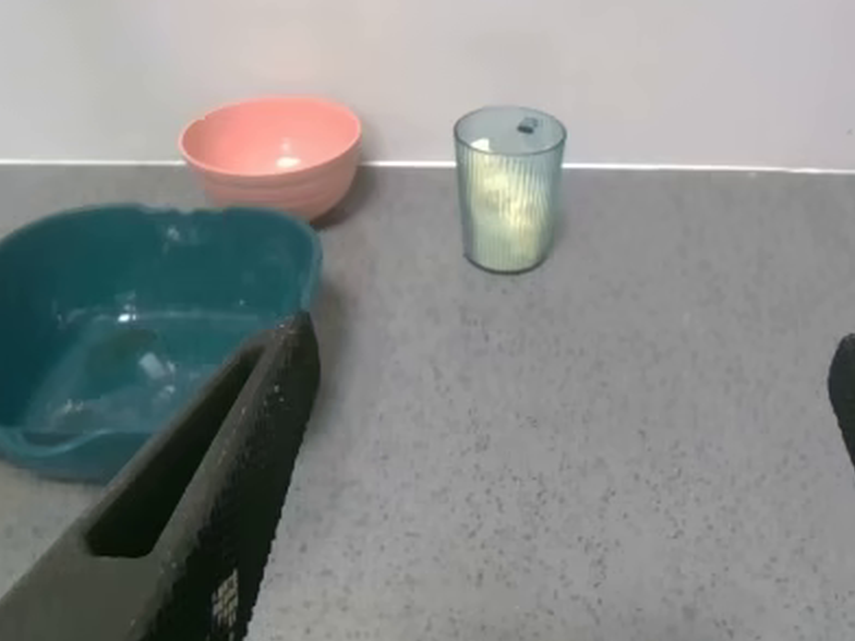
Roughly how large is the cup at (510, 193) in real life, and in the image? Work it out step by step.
Physical size ≈ 13.2 cm
Endpoints: (510, 107), (510, 273)
Size in the image = 273 − 107 = 166 px
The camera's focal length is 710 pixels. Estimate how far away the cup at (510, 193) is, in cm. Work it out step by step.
Distance = focal length × physical size ÷ size in the image = 710 × 13.2 ÷ 166 = 56.5 cm
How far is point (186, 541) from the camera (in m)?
0.076
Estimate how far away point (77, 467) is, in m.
0.365
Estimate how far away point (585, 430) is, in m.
0.457
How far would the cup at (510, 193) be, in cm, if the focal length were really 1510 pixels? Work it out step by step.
Distance = focal length × physical size ÷ size in the image = 1510 × 13.2 ÷ 166 = 120.1 cm
